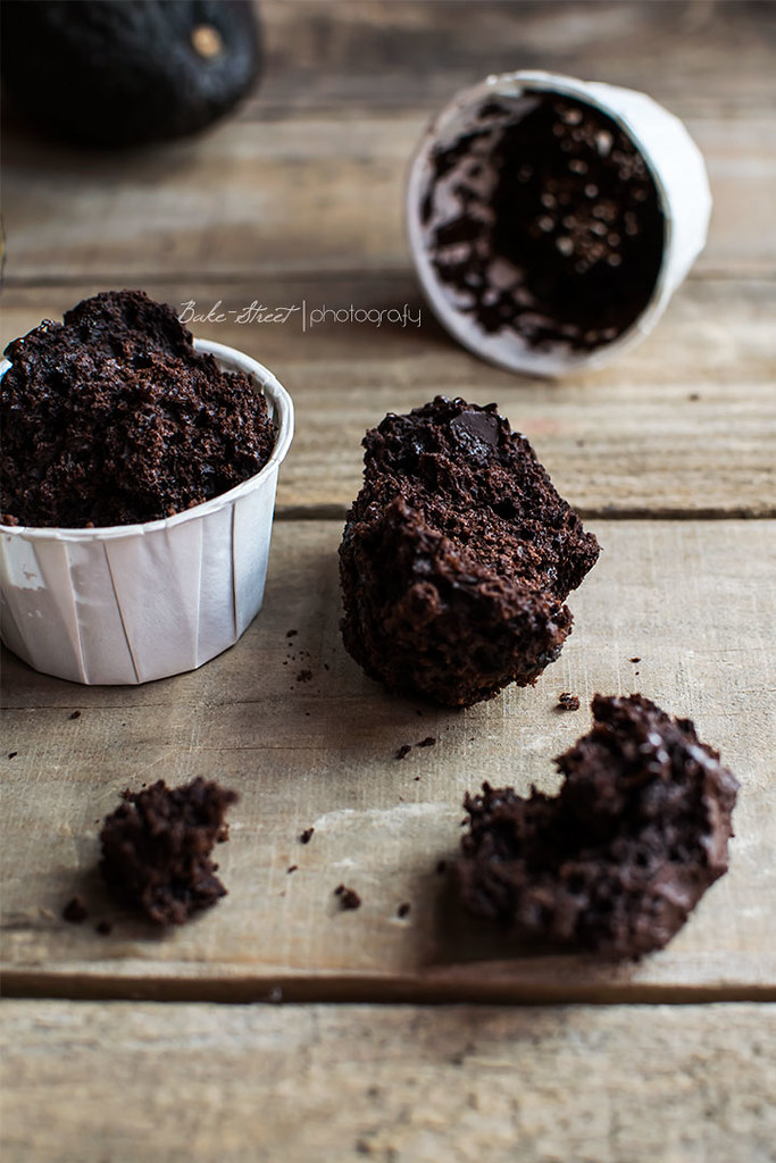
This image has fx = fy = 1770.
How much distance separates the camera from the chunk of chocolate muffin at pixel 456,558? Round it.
29 cm.
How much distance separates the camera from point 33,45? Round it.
43 cm.
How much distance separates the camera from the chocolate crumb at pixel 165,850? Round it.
28 cm.
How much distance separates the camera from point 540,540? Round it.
31 cm.
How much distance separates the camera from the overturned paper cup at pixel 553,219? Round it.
41 cm.
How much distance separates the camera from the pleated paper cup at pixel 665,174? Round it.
37 cm.
